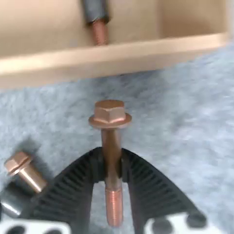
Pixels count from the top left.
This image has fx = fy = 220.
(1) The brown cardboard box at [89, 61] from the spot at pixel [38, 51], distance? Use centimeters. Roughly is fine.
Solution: 8
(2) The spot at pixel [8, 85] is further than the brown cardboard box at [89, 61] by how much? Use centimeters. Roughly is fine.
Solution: 4
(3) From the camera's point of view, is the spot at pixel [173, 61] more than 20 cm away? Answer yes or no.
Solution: No
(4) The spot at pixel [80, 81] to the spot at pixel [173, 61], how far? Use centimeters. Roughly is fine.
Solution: 7
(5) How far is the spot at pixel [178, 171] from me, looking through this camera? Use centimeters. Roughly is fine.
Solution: 17
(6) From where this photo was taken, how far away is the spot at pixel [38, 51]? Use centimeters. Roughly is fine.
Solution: 15
